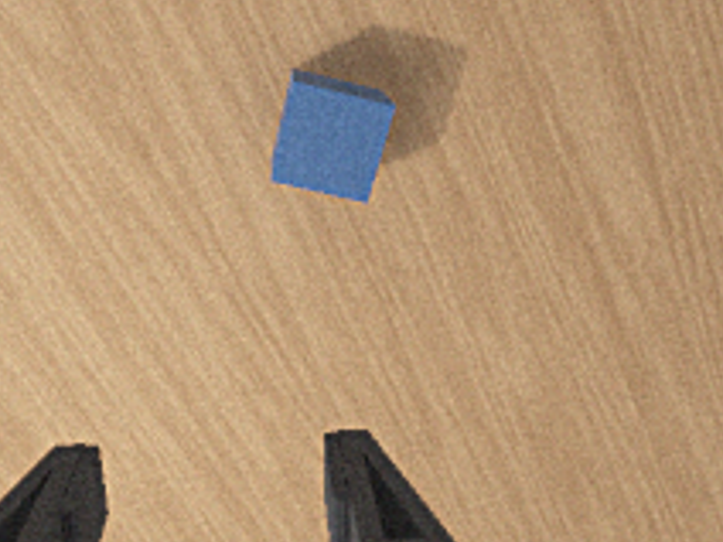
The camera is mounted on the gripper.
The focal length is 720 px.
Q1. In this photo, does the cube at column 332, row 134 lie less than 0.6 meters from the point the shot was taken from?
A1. Yes

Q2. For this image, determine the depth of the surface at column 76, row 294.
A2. 0.40 meters

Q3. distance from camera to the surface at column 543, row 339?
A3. 0.45 meters

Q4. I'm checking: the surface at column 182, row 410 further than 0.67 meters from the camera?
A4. No

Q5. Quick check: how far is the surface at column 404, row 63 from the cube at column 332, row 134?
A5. 0.07 meters

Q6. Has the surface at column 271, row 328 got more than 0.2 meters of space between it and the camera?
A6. Yes

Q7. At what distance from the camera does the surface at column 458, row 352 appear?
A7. 0.44 meters

